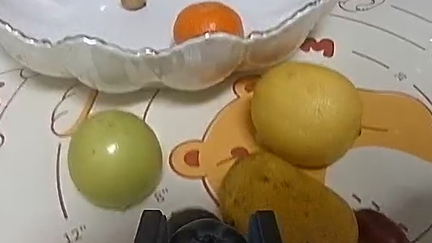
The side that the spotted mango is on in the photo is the right.
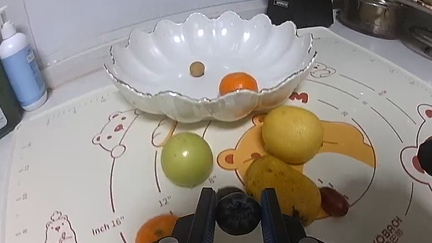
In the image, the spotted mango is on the right.
